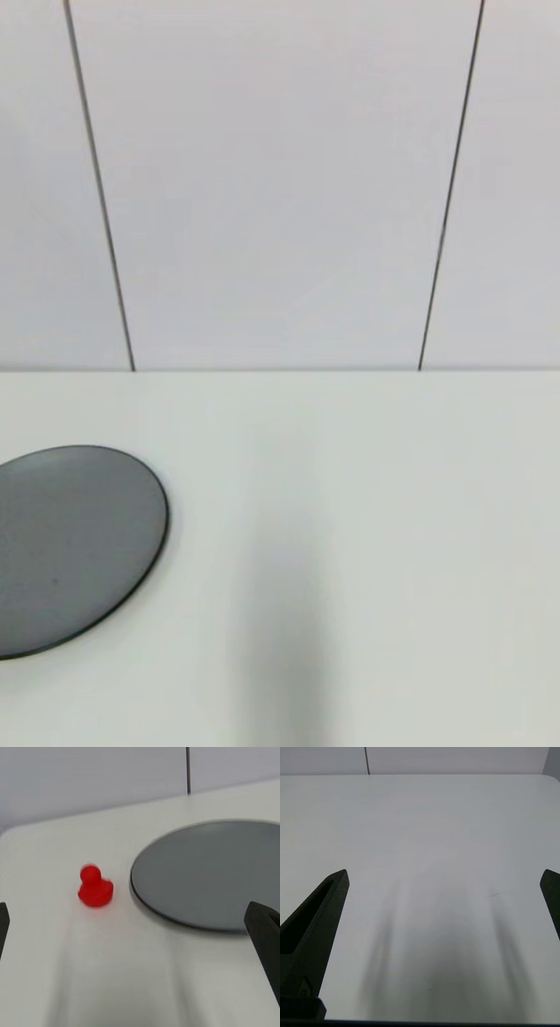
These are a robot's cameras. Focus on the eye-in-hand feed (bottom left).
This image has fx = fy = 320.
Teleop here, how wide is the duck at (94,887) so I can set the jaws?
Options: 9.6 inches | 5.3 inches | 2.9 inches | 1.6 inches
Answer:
1.6 inches
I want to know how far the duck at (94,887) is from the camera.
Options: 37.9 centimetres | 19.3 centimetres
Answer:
37.9 centimetres
